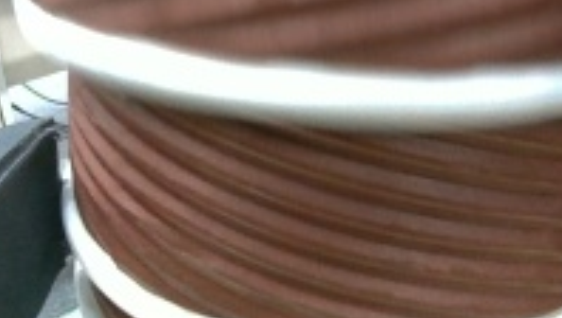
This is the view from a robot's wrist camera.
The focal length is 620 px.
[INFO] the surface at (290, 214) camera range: 5 centimeters
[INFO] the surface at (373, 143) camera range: 5 centimeters
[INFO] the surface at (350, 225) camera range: 5 centimeters
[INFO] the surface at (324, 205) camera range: 5 centimeters
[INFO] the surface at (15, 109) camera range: 150 centimeters
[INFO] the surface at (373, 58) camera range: 6 centimeters
